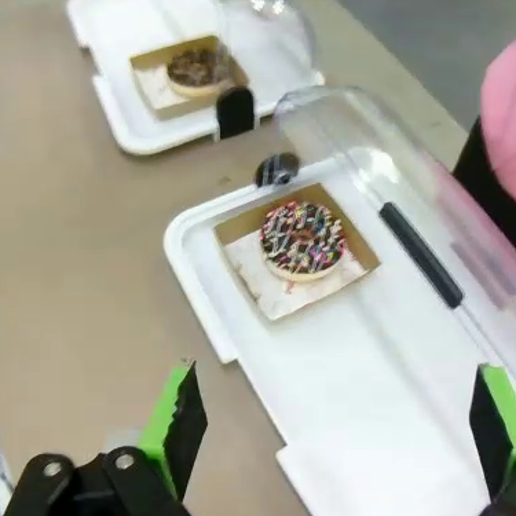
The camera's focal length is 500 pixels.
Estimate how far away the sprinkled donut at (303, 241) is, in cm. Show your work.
True size: about 8.9 cm
Edge pixels: (263, 251), (341, 229)
Size in pixels = sqrt((341 - 263)^2 + (251 - 229)^2) = 81 px
Depth = focal length * true size / size in pixels = 500 * 8.9 / 81 = 54.9 cm
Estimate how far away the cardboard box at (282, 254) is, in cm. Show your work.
True size: about 14.4 cm
Edge pixels: (235, 277), (351, 223)
Size in pixels = sqrt((351 - 235)^2 + (277 - 223)^2) = 128 px
Depth = focal length * true size / size in pixels = 500 * 14.4 / 128 = 56.2 cm
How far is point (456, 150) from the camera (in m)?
2.018
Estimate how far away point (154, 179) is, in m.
0.599
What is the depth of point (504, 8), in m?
2.873
